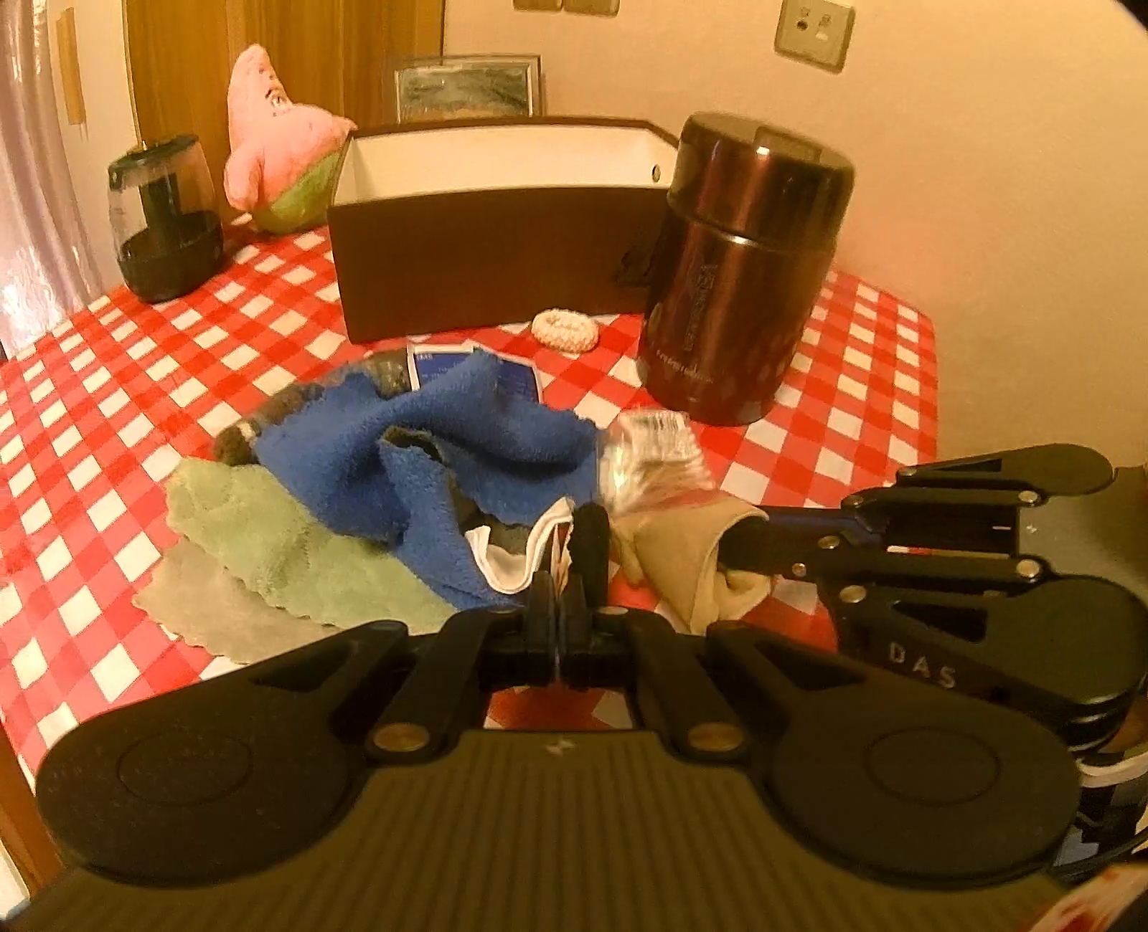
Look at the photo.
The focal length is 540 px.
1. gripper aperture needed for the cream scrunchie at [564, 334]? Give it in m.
about 0.053 metres
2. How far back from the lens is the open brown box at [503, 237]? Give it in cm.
about 36.0 centimetres
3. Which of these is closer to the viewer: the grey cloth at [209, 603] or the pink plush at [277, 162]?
the grey cloth
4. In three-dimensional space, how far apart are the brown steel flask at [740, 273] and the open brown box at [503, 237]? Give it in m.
about 0.172 metres
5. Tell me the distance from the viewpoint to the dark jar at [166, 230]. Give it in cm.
about 39.5 centimetres
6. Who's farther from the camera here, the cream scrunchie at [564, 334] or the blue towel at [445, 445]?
the cream scrunchie
